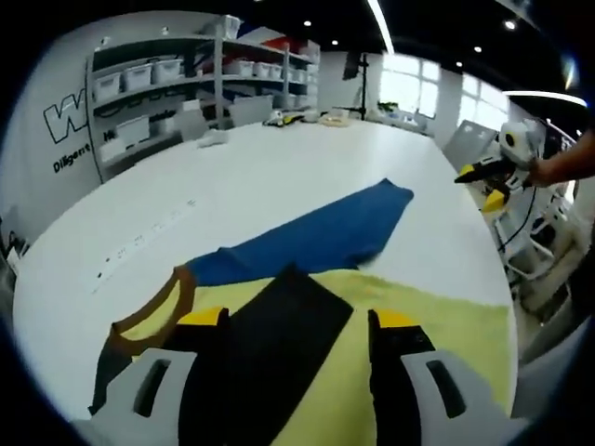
whether the brown collar at 153,311 is farther from the viewer than the blue sleeve at 321,232
Return JSON. Answer: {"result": false}
does the white table at 279,167 sit closer to the lens than the black sleeve at 279,344 does
Return JSON. Answer: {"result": false}
distance from camera to the surface at 369,70? (in cm) Return JSON. Answer: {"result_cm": 390.9}
What's the camera's distance to the surface at 239,354? (in cm) Return JSON. Answer: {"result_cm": 13.6}
I'm trying to figure out if the surface at 355,309 or the surface at 401,277 is closer to the camera. Which? Return JSON. Answer: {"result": "surface at 355,309"}
